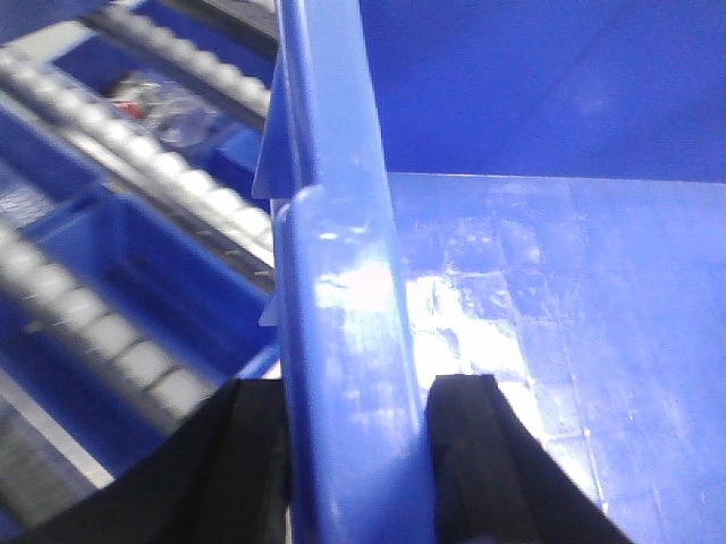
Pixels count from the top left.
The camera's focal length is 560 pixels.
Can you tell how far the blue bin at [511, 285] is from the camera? 12.1 inches
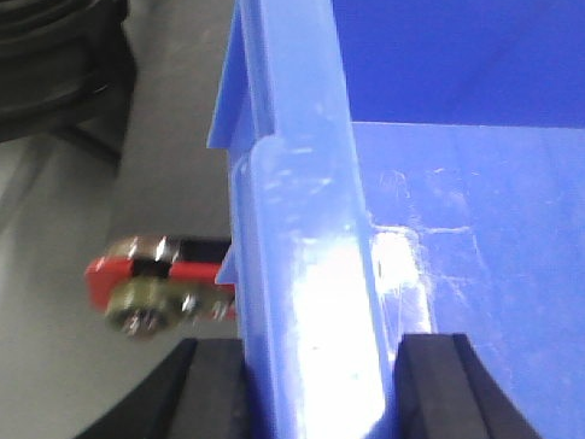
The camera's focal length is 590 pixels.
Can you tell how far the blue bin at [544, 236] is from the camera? 12.6 inches
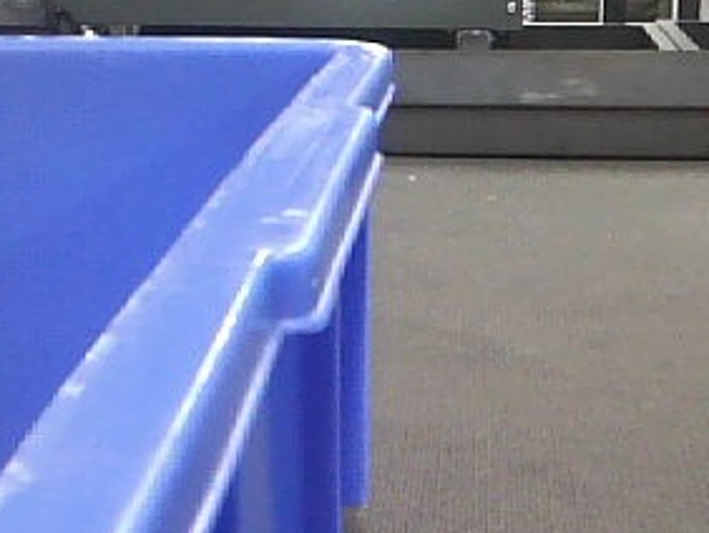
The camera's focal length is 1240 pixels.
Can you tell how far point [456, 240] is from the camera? 31.3 inches
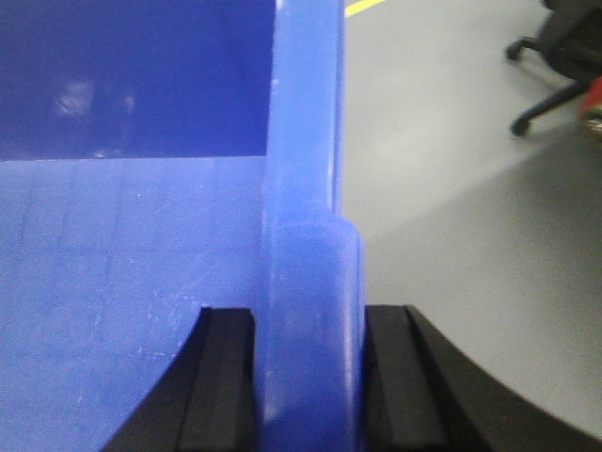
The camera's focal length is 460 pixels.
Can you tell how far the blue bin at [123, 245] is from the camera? 11.4 inches
